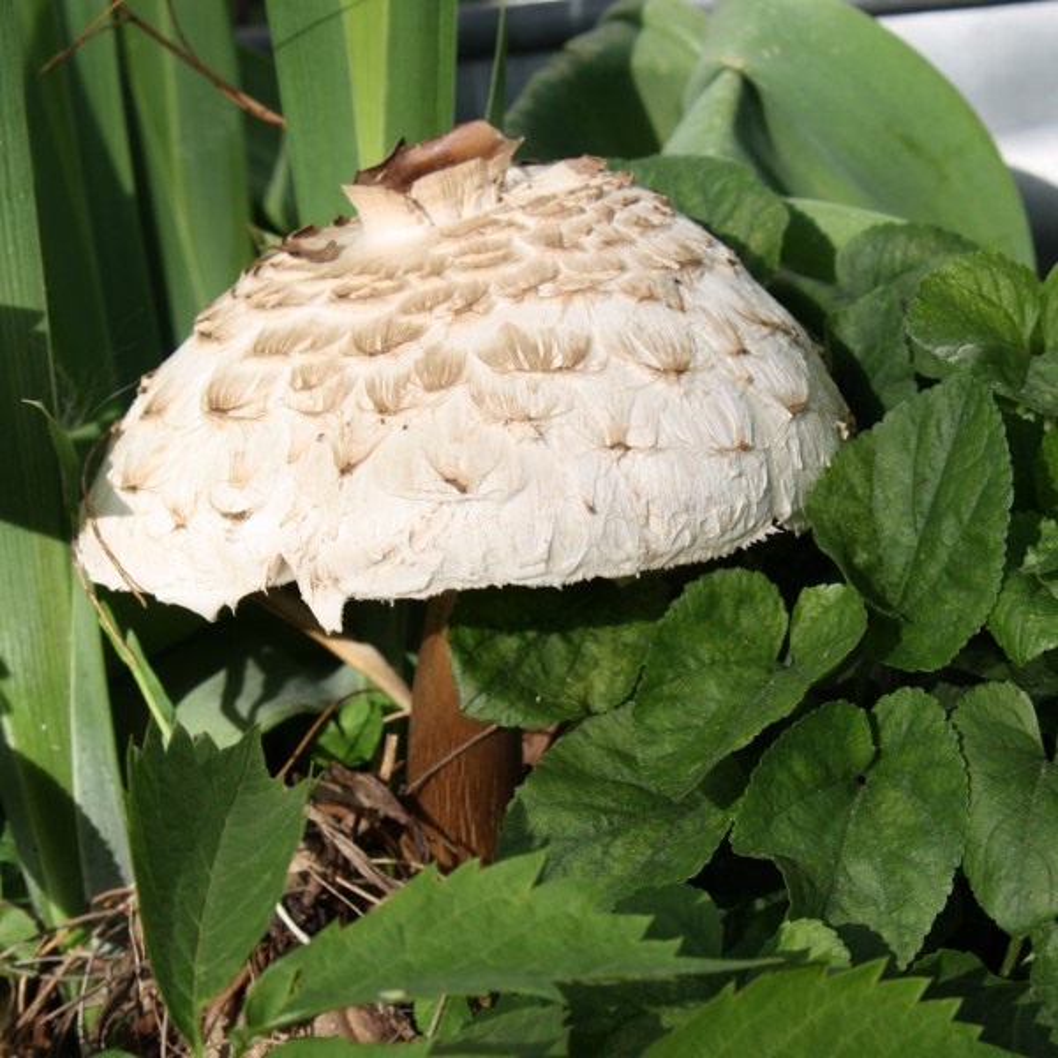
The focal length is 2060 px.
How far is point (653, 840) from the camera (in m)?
0.404
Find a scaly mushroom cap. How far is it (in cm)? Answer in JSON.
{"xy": [464, 397], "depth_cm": 38.5}
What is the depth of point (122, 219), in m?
0.554
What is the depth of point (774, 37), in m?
0.610
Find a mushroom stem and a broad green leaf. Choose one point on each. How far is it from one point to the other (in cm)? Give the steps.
Mushroom stem: at (457, 755), depth ≈ 46.1 cm
Broad green leaf: at (468, 947), depth ≈ 31.8 cm
Gap across the image ≈ 1.5 cm
Depth gap = 46.1 − 31.8 = 14.3 cm
Total distance = √(gap across the image² + depth gap²) = √(1.5² + 14.3²) = 14.4 cm
